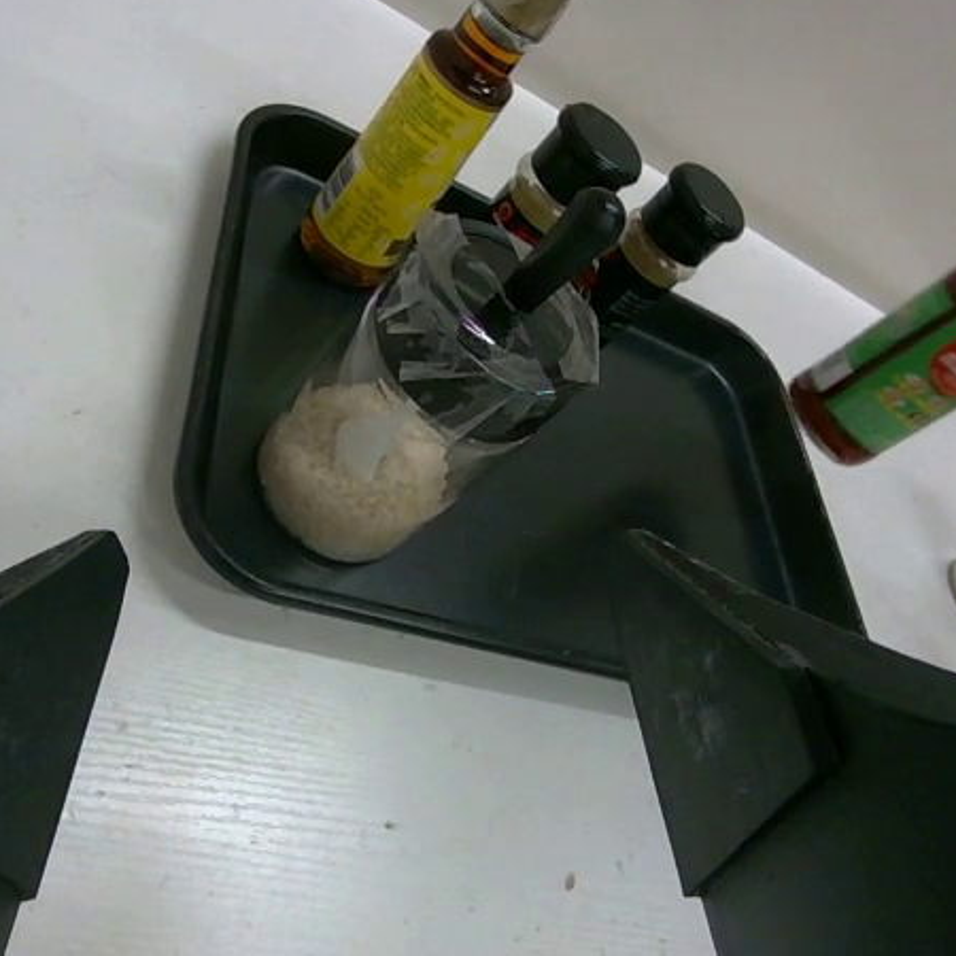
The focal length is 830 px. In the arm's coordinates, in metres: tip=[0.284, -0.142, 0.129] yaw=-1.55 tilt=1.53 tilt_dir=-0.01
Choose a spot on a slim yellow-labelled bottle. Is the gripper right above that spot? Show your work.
Slim yellow-labelled bottle: pixel (453, 90)
Going straight down, the gripper lands at: (150, 733)
Error right in the image ≈ 0.037 m
Error up in the image ≈ 0.201 m
Image right, in the arm's axes = (cos(yaw), sin(yaw)) = (cos(-1.55), sin(-1.55)) = (0.021, -1.000)
Image up, in the arm's axes = (-sin(yaw), cos(yaw)) = (1.000, 0.021)
Move = error right × image right + error up × image up = 0.037 × (0.021, -1.000) + 0.201 × (1.000, 0.021) = (0.202, -0.033) m
Goal = tip + move = (0.284, -0.142) + (0.202, -0.033) = (0.486, -0.175) m
Length of the move = √(0.202² + (-0.033)²) = 0.205 m
Lined up (within 0.02 m)? 0.205 ≥ 0.02, so no
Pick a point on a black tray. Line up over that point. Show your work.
Black tray: pixel (661, 451)
Going straight down, the gripper lands at: (150, 733)
Error right in the image ≈ 0.235 m
Error up in the image ≈ 0.182 m
Image right, in the arm's axes = (cos(yaw), sin(yaw)) = (cos(-1.55), sin(-1.55)) = (0.021, -1.000)
Image up, in the arm's axes = (-sin(yaw), cos(yaw)) = (1.000, 0.021)
Move = error right × image right + error up × image up = 0.235 × (0.021, -1.000) + 0.182 × (1.000, 0.021) = (0.187, -0.231) m
Goal = tip + move = (0.284, -0.142) + (0.187, -0.231) = (0.471, -0.373) m
Length of the move = √(0.187² + (-0.231)²) = 0.297 m
Lined up to begin with (within 0.02 m)? 0.297 ≥ 0.02, so no
